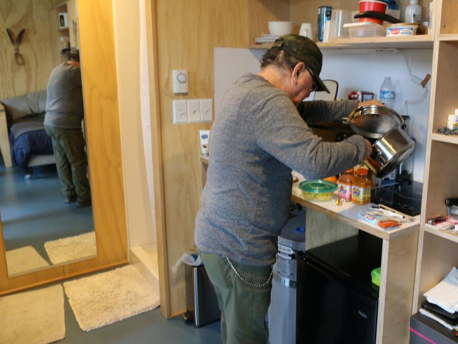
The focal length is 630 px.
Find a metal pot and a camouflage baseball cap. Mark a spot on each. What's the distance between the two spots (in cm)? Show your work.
Metal pot: at (374, 121), depth ≈ 249.9 cm
Camouflage baseball cap: at (304, 55), depth ≈ 223.4 cm
Gap across the image ≈ 34.6 cm
Depth gap = 249.9 - 223.4 = 26.5 cm
Distance = √(gap across the image² + depth gap²) = √(34.6² + 26.5²) = 43.6 cm
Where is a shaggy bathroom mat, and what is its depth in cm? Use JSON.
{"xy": [110, 297], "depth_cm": 348.3}
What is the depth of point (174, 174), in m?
3.18
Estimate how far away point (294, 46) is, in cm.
222.6
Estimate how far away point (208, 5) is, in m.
3.10
